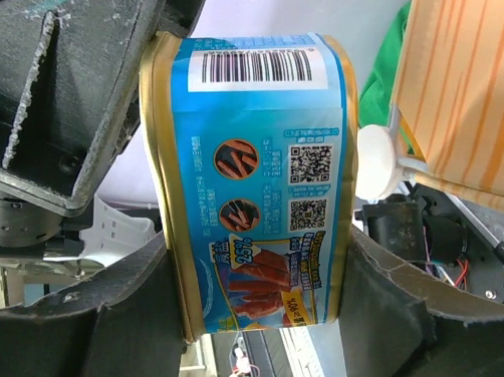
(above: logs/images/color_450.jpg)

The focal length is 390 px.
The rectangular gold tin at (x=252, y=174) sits 0.10 m from the camera.
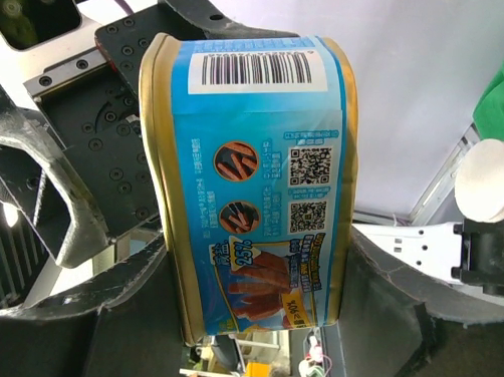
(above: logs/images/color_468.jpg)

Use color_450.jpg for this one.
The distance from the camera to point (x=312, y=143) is 0.10 m.
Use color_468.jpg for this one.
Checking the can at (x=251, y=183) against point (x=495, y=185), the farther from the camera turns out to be point (x=495, y=185).
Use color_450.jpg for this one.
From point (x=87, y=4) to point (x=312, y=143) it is 0.06 m.
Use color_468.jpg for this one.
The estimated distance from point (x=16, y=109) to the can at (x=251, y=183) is 0.12 m.
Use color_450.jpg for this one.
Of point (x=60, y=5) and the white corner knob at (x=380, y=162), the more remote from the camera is the white corner knob at (x=380, y=162).
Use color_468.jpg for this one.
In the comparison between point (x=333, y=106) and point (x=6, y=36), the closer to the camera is point (x=333, y=106).
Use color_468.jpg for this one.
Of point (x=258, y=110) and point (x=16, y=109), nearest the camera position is point (x=258, y=110).
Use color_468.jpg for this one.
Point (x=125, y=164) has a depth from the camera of 0.19 m.
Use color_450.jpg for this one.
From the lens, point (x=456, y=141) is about 0.14 m away.
